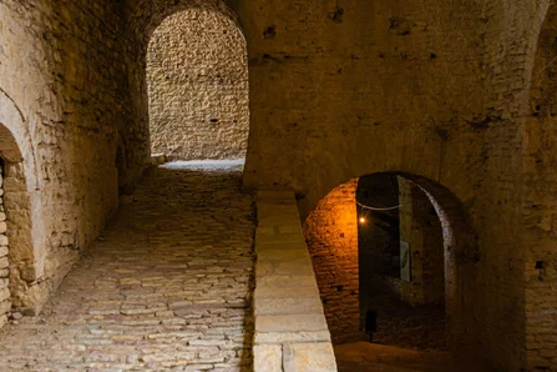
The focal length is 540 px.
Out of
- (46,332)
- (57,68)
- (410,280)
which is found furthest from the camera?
(410,280)

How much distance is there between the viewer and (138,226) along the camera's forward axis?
7.10 m

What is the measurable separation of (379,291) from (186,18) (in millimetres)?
9481

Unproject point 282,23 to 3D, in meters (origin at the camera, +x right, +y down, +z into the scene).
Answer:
(0.06, -2.34, 7.92)

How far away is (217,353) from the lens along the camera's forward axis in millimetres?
4313

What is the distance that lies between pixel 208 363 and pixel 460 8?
6287mm

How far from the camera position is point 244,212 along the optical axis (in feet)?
24.0

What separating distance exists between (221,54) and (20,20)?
348 inches

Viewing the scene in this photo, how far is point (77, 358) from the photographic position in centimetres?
438

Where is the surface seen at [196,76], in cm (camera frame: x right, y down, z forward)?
(-205, -272, 1385)

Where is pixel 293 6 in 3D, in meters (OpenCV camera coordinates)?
(0.22, -2.57, 7.90)

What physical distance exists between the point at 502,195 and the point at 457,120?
1313 millimetres

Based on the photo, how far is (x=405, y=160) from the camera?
8.00 m

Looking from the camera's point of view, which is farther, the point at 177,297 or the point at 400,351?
the point at 400,351

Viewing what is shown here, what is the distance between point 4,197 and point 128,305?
1.54m

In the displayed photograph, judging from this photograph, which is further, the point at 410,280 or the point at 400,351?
the point at 410,280

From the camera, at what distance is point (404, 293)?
595 inches

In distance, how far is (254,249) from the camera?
612 centimetres

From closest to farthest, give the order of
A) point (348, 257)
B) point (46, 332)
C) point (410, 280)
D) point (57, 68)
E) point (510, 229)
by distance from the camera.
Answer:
point (46, 332)
point (57, 68)
point (510, 229)
point (348, 257)
point (410, 280)

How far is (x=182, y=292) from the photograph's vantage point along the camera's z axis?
5355mm

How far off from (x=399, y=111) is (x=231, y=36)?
7.10 meters

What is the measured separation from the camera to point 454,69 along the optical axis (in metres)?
7.94

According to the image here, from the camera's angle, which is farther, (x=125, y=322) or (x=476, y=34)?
(x=476, y=34)
